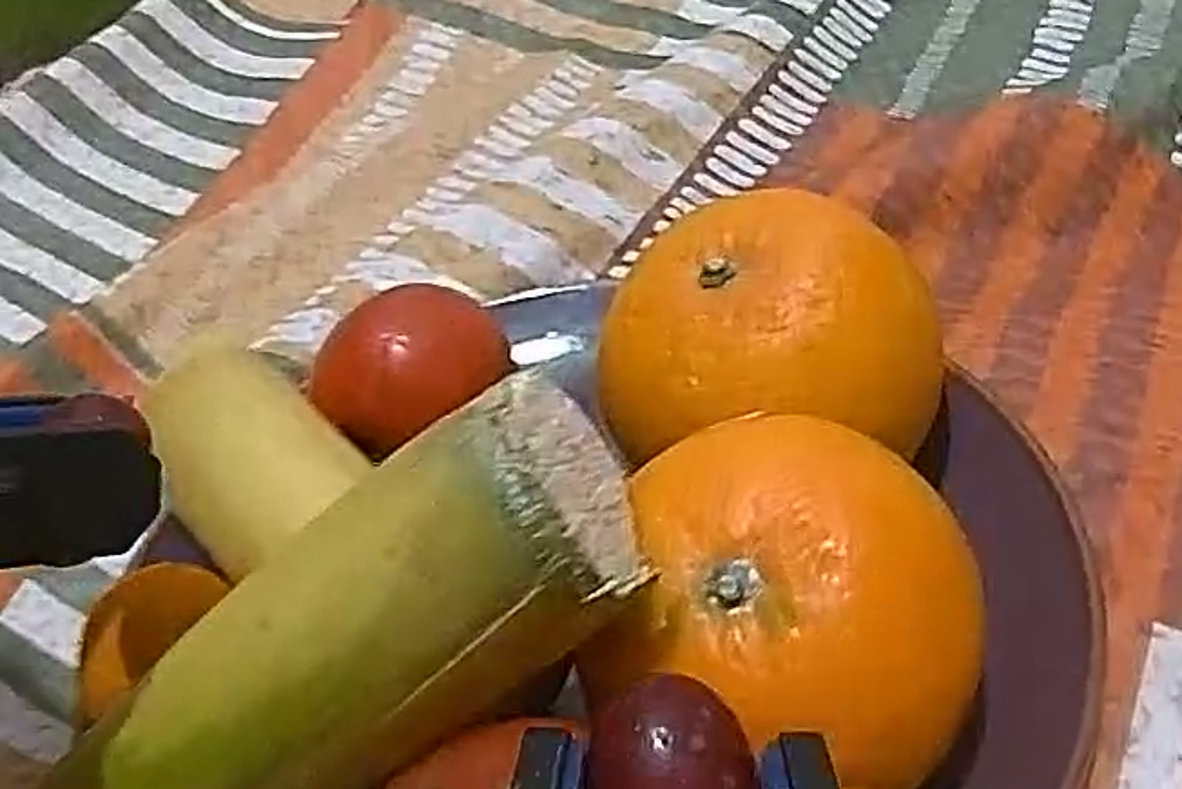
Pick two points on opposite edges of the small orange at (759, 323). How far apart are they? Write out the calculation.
Real span ≈ 6.2 cm
Edge pixels: (603, 329), (938, 318)
Apparent span = √((938 - 603)² + (329 - 318)²) = 335 px
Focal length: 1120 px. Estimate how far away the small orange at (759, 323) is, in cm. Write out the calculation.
Depth = focal length · real span / apparent span = 1120 · 6.2 / 335 = 20.7 cm
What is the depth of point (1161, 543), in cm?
20.0
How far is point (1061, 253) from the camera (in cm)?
27.9
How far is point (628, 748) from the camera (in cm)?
11.9
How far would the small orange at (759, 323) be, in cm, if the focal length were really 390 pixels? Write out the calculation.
Depth = focal length · real span / apparent span = 390 · 6.2 / 335 = 7.2 cm
